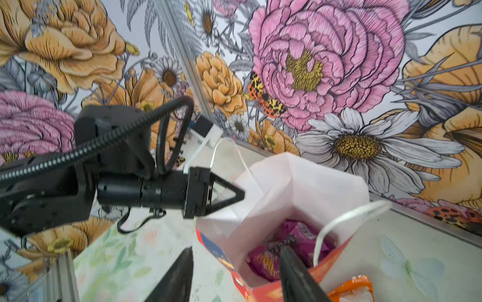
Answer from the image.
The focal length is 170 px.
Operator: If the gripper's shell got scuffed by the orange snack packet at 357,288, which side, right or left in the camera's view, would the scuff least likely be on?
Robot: left
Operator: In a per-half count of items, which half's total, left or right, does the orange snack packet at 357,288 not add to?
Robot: left
